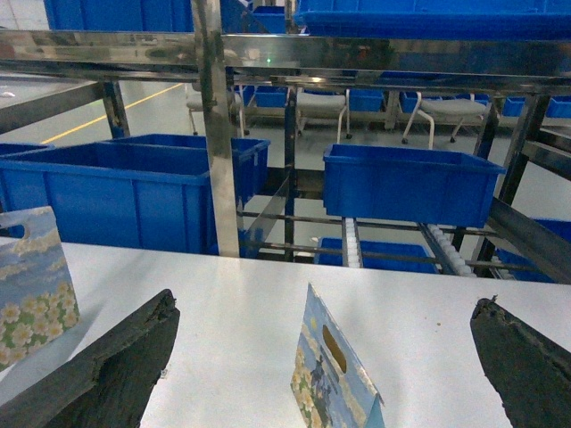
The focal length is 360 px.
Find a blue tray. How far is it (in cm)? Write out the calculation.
Position in the image: (465, 177)
Edge pixels: (325, 178), (493, 191)
Apparent size = sqrt((493 - 325)^2 + (191 - 178)^2) = 169 px
Physical size: about 45.0 cm
Distance = focal length * physical size / apparent size = 360 * 45.0 / 169 = 95.9 cm
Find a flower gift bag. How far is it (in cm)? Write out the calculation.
Position in the image: (38, 303)
Edge pixels: (39, 208), (39, 347)
Apparent size = 347 - 208 = 139 px
Physical size: about 16.7 cm
Distance = focal length * physical size / apparent size = 360 * 16.7 / 139 = 43.3 cm
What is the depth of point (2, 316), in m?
0.383
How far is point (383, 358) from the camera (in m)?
0.447
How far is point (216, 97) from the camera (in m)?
0.492
